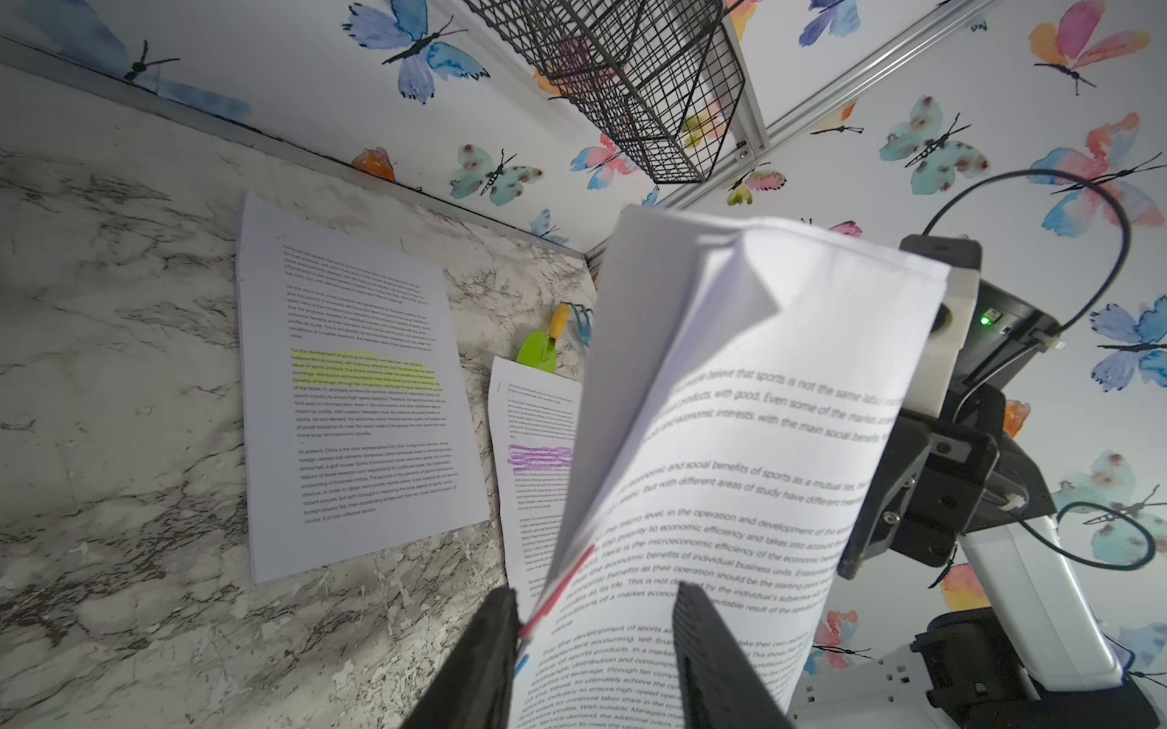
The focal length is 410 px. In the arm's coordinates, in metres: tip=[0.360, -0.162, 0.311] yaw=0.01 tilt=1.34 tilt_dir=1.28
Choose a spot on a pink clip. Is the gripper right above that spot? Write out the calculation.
Pink clip: pixel (544, 609)
Spot straight below the gripper: (186, 695)
Error right in the image ≈ 0.007 m
Error up in the image ≈ 0.004 m
Image right, in the arm's axes = (cos(yaw), sin(yaw)) = (cos(0.01), sin(0.01)) = (1.000, 0.010)
Image up, in the arm's axes = (-sin(yaw), cos(yaw)) = (-0.010, 1.000)
Move = error right × image right + error up × image up = 0.007 × (1.000, 0.010) + 0.004 × (-0.010, 1.000) = (0.007, 0.004) m
New position = tip + move = (0.360, -0.162) + (0.007, 0.004) = (0.367, -0.158) m
Length of the move = √(0.007² + 0.004²) = 0.008 m
Lined up (within 0.02 m)? 0.008 < 0.02, so yes
